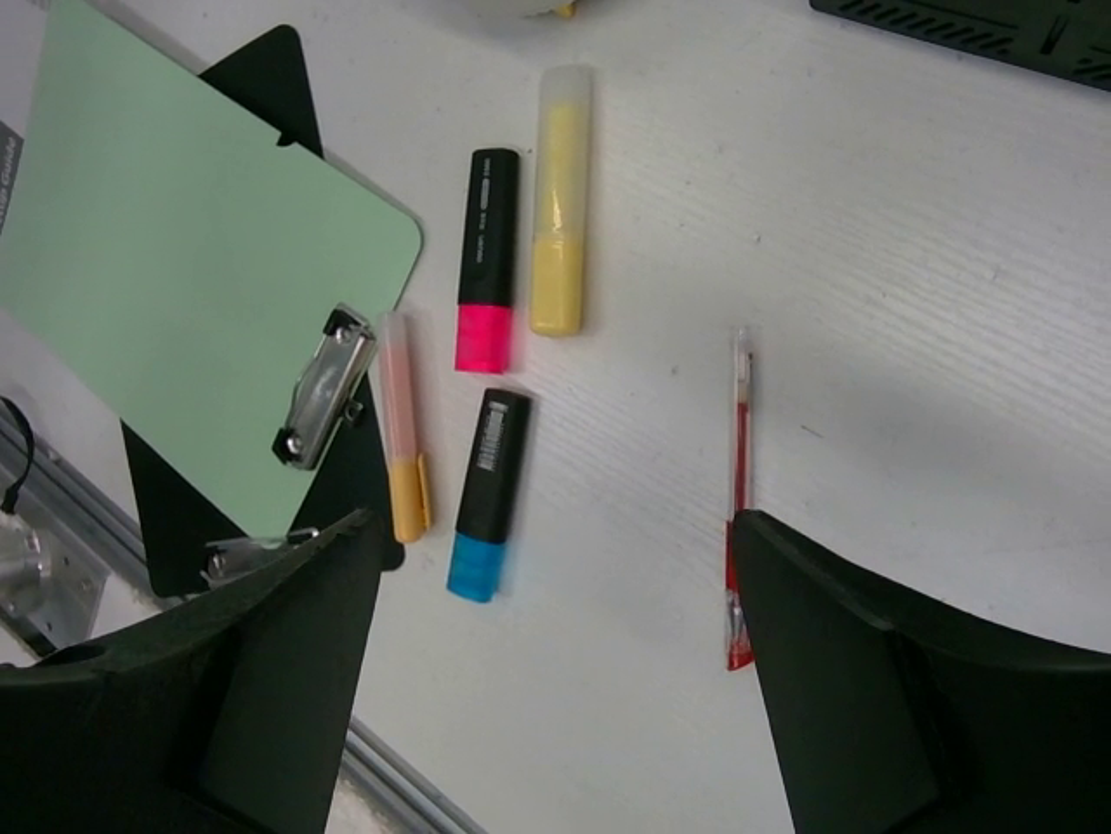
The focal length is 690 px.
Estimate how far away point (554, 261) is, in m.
0.301
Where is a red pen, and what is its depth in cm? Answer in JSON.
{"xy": [742, 374], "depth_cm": 28.6}
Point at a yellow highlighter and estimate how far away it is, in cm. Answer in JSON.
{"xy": [565, 86], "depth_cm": 29.8}
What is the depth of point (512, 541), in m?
0.342
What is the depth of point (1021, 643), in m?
0.074
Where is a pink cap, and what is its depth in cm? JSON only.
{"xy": [483, 325], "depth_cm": 32.2}
